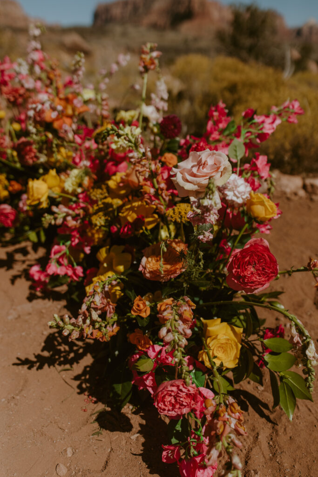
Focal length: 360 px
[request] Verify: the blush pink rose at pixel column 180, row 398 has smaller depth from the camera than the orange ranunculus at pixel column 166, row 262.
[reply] yes
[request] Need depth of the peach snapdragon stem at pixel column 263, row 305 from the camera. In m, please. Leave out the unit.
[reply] 0.59
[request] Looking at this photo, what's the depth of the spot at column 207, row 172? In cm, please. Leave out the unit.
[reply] 50
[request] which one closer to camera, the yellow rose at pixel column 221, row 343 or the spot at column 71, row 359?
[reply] yellow rose at pixel column 221, row 343
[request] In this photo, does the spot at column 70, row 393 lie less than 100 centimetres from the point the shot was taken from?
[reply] yes
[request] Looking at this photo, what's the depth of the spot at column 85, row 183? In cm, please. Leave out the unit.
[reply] 87
